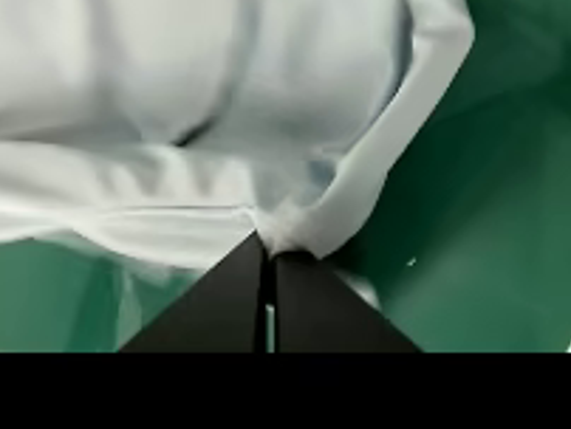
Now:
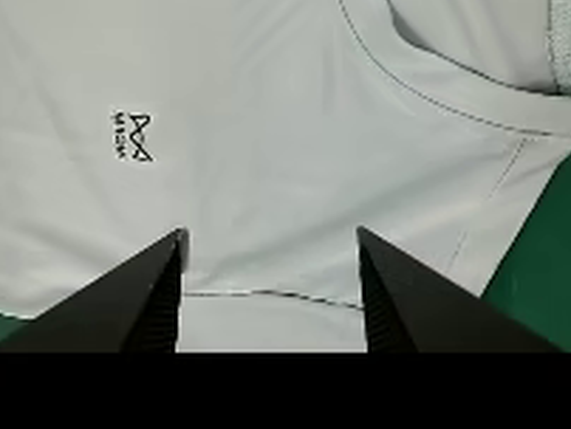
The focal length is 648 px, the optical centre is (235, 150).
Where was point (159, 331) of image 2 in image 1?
on the gripper
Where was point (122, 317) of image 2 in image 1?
on the gripper
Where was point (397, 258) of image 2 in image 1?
on the gripper
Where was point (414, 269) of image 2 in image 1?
on the gripper
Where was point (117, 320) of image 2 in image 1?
on the gripper
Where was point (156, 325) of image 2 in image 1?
on the gripper
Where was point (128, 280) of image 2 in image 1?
on the gripper
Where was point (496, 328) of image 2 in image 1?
on the gripper
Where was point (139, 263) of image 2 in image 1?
on the gripper
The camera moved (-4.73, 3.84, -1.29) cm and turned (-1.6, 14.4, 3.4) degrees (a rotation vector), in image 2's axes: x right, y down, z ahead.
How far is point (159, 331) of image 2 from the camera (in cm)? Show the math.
In image 1: it moves with the camera, so can't triangulate
Estimated depth ≈ 14.4 cm
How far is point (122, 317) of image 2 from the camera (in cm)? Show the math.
In image 1: it moves with the camera, so can't triangulate
Estimated depth ≈ 11.9 cm
